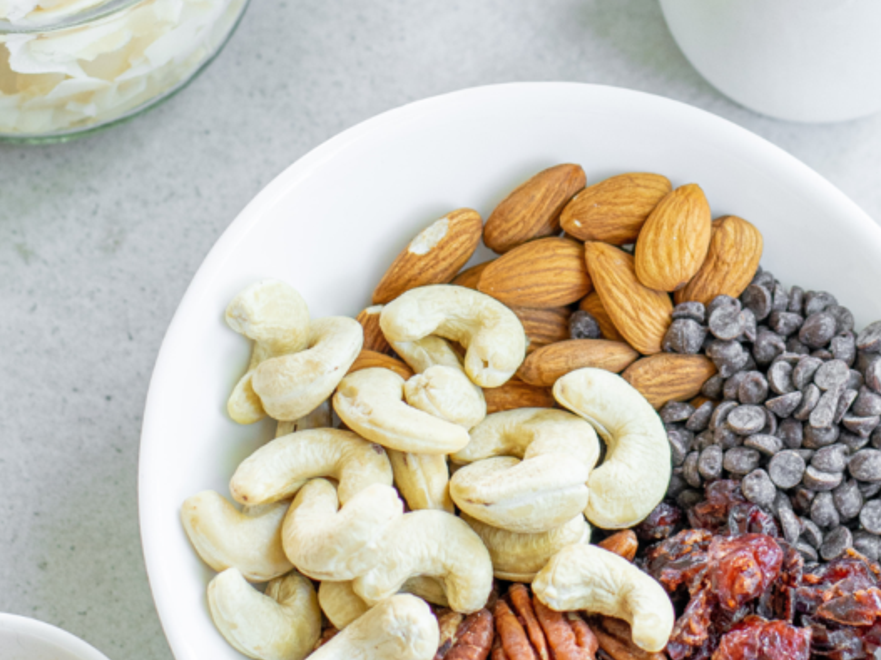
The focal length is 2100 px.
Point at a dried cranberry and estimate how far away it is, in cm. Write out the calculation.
Pixel: (743, 568)
Endpoints: (719, 605), (771, 537)
Size in the image = √((771 − 719)² + (605 − 537)²) = 86 px
Actual size ≈ 1.6 cm
Depth = focal length × actual size / size in the image = 2100 × 1.6 / 86 = 39.1 cm
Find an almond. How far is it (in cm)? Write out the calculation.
Pixel: (575, 360)
Endpoints: (517, 371), (634, 350)
Size in the image = √((634 − 517)² + (371 − 350)²) = 119 px
Actual size ≈ 2.3 cm
Depth = focal length × actual size / size in the image = 2100 × 2.3 / 119 = 40.6 cm
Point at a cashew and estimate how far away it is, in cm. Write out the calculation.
Pixel: (310, 465)
Endpoints: (229, 482), (385, 456)
Size in the image = √((385 − 229)² + (482 − 456)²) = 158 px
Actual size ≈ 2.9 cm
Depth = focal length × actual size / size in the image = 2100 × 2.9 / 158 = 38.5 cm
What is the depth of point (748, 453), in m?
0.397
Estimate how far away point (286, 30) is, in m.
0.471
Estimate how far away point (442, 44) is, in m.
0.471
